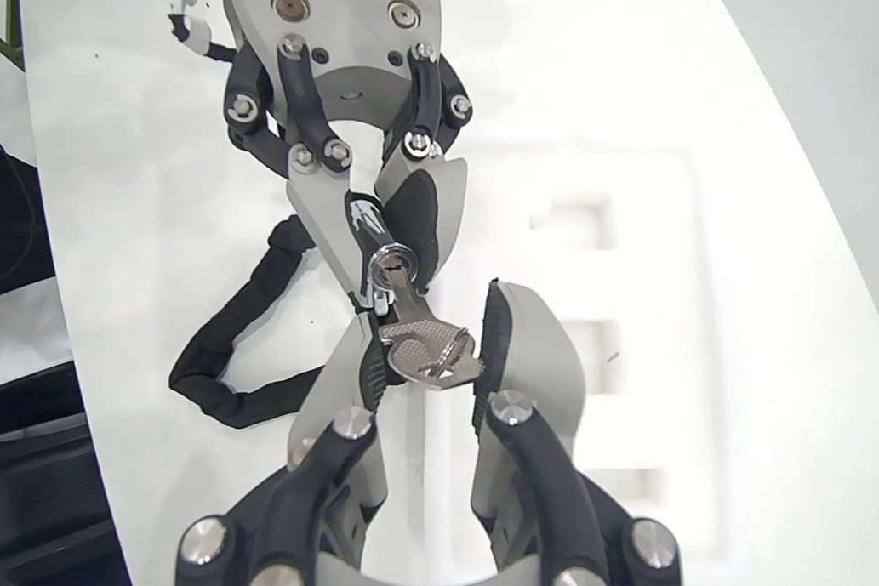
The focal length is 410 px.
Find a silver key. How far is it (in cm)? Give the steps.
Location: (431, 353)
Edges: (390, 363), (436, 318)
Apparent span = sqrt((436 - 390)^2 + (363 - 318)^2) = 64 px
True span: about 1.8 cm
Distance = focal length * true span / apparent span = 410 * 1.8 / 64 = 11.5 cm
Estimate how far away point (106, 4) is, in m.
0.321
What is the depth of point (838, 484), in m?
0.284
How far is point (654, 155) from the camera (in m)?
0.278
